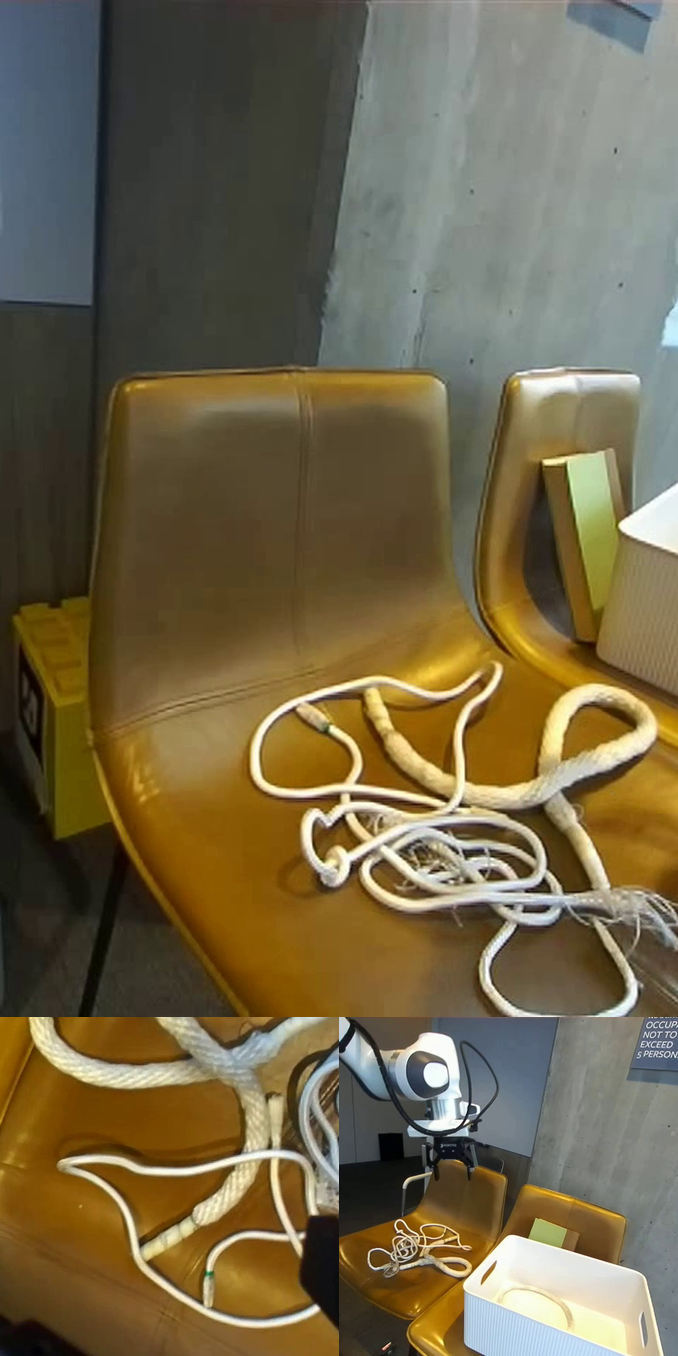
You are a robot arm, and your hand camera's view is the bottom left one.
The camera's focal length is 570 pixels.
Does the surface at (96, 1160) lie beyond 31 cm of the camera? True or false? -> true
Please tell me the depth of the surface at (258, 1092) as seen from the camera. Answer in cm. -> 45.6 cm
camera to the surface at (151, 1155) distance pls
Answer in cm. -> 48.0 cm
